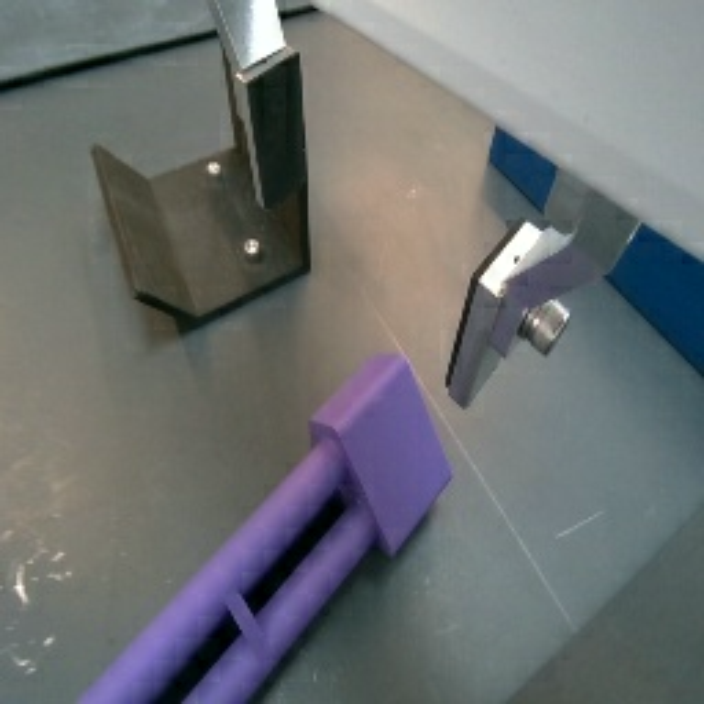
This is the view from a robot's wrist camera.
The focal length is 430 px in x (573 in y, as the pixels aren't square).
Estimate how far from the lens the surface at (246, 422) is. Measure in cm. 23
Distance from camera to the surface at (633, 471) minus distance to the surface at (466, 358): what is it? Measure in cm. 9
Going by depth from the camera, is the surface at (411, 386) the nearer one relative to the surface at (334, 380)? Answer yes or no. yes
